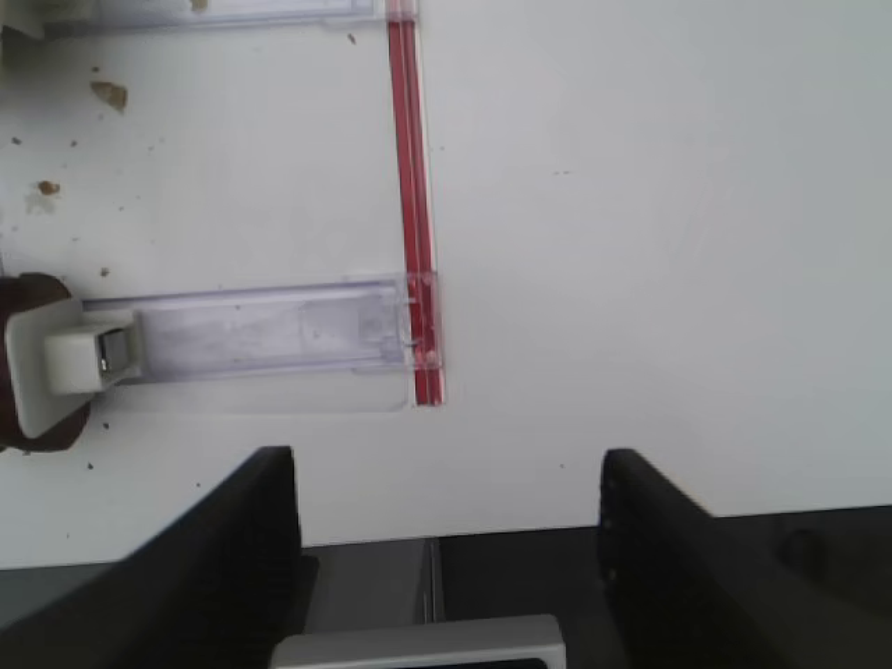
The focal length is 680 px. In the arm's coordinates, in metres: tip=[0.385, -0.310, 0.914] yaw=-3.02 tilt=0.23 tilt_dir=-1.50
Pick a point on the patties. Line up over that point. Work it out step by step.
Patties: pixel (53, 431)
Spot straight below the gripper: (441, 336)
Error right in the image ≈ -0.131 m
Error up in the image ≈ -0.025 m
Image right, in the arm's axes = (cos(yaw), sin(yaw)) = (cos(-3.02), sin(-3.02)) = (-0.993, -0.121)
Image up, in the arm's axes = (-sin(yaw), cos(yaw)) = (0.121, -0.993)
Move = error right * image right + error up * image up = -0.131 * (-0.993, -0.121) + (-0.025) * (0.121, -0.993) = (0.127, 0.041) m
New position = tip + move = (0.385, -0.310) + (0.127, 0.041) = (0.512, -0.269) m
Distance to move = sqrt(0.127^2 + 0.041^2) = 0.133 m
Lined up already (within 0.02 m)? 0.133 >= 0.02, so no
